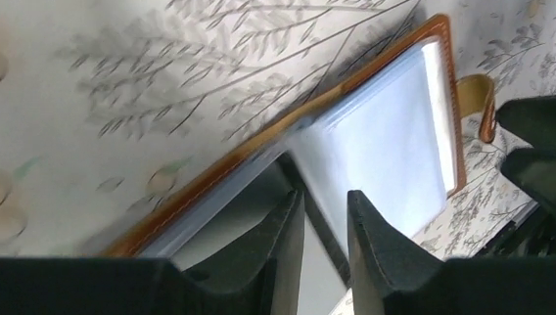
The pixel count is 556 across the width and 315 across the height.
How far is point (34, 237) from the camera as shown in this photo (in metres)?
0.117

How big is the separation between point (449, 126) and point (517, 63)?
0.086m

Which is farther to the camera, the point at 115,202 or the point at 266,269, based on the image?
the point at 115,202

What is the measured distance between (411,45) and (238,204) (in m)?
0.093

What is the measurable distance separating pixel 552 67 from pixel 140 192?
0.900 ft

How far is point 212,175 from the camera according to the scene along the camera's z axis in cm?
14.0

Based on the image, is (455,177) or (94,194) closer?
(94,194)

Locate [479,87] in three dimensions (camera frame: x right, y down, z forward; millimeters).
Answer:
(102, -36, 202)

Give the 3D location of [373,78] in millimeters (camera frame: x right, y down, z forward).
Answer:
(35, -29, 152)

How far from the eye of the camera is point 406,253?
0.277ft

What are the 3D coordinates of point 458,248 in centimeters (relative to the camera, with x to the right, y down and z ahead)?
(12.5, 6.3, 27.9)

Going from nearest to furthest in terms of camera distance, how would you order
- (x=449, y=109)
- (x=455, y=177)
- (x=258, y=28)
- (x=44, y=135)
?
(x=44, y=135) < (x=258, y=28) < (x=449, y=109) < (x=455, y=177)

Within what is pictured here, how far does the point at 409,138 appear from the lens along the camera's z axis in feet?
0.566

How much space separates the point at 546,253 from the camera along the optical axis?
35.3cm

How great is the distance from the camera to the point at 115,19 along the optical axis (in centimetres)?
10.6

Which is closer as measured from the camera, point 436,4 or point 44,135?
point 44,135

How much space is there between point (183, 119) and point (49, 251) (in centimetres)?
4.9

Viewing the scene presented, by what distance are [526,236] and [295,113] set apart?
0.286 meters

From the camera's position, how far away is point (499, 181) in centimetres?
27.9

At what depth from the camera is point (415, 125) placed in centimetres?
17.2

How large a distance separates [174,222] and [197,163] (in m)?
0.020

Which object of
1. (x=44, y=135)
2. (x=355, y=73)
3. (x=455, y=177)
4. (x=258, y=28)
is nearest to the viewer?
(x=44, y=135)

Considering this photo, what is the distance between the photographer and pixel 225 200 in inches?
5.45
